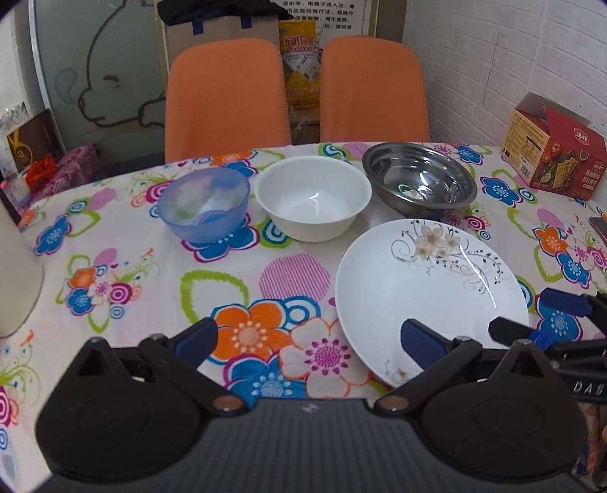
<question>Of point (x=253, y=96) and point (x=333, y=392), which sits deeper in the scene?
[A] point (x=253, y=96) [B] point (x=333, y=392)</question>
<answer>A</answer>
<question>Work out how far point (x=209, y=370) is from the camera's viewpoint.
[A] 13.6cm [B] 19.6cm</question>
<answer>B</answer>
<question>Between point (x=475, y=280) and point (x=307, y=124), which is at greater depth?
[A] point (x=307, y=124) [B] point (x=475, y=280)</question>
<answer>A</answer>
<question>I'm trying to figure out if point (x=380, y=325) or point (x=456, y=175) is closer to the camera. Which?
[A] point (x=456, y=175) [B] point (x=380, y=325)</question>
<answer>B</answer>
